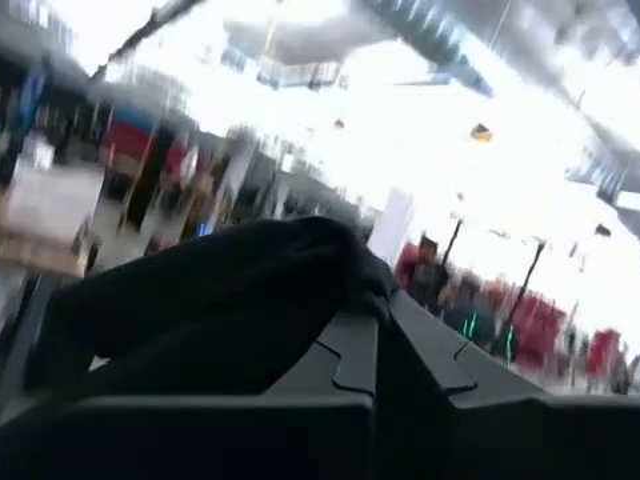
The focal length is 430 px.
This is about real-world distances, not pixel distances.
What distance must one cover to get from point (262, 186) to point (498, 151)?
7.631 feet

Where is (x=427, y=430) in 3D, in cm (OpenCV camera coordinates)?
(1.5, 2.7, 6.2)

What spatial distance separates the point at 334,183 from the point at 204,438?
447.8cm

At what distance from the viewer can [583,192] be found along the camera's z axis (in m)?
3.739

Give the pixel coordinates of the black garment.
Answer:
(303, 260)

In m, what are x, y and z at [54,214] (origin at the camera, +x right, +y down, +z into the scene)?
(-1.137, -0.112, 1.867)

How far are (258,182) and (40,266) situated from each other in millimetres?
3041

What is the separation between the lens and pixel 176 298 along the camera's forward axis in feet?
0.349

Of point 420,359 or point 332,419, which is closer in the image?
point 332,419

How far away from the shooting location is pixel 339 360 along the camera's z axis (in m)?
0.069

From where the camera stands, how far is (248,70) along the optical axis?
174.55 inches

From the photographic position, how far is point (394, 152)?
4.278 m

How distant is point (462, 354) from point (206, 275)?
0.209 ft

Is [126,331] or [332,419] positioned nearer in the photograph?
[332,419]

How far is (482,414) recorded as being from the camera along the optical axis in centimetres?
4.8

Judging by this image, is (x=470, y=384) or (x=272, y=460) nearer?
(x=272, y=460)

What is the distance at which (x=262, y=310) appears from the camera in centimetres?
10.1

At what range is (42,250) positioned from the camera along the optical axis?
175.6cm
